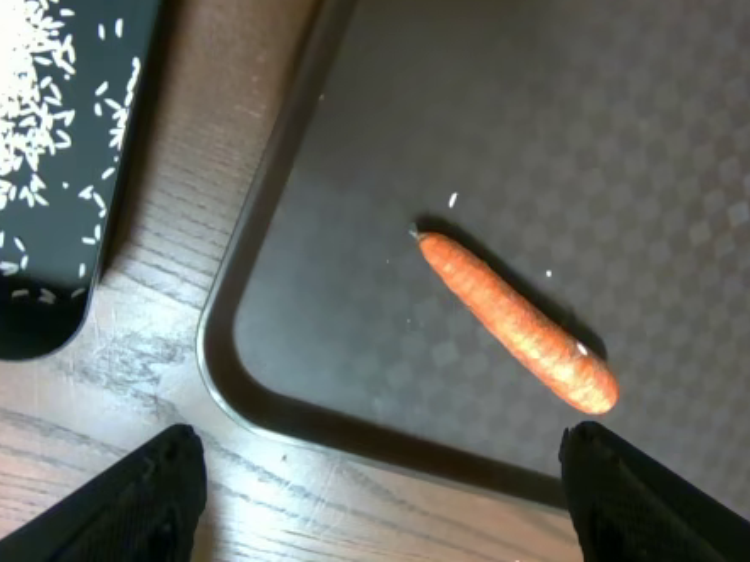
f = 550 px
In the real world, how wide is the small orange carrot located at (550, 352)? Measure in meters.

0.021 m

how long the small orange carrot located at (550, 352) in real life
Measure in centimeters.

12.7 cm

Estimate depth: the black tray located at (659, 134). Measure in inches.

10.7 in

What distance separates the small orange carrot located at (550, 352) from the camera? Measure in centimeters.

25.9 cm

